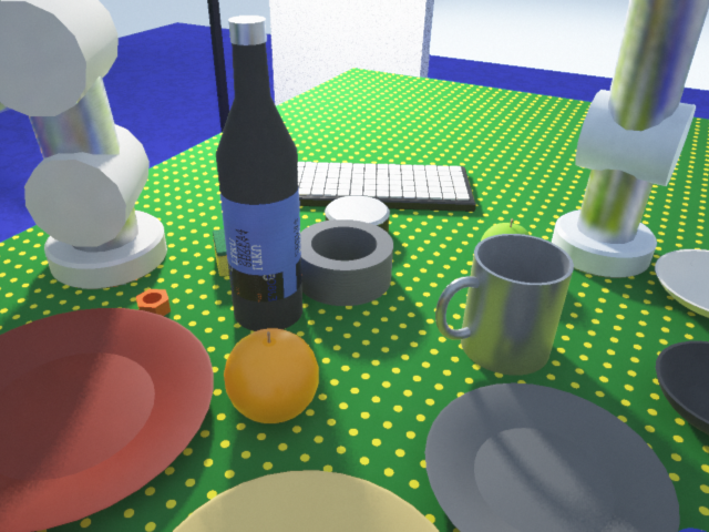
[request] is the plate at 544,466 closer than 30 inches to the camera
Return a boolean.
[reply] True
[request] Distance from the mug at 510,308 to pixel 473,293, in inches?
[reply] ~1.6 inches.
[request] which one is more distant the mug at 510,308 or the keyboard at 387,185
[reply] The keyboard.
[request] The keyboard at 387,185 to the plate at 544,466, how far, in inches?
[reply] ~19.5 inches.
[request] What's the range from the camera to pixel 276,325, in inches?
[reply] ~23.9 inches.
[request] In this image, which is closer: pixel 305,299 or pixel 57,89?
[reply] Pixel 57,89.
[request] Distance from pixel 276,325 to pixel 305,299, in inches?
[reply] ~2.5 inches.
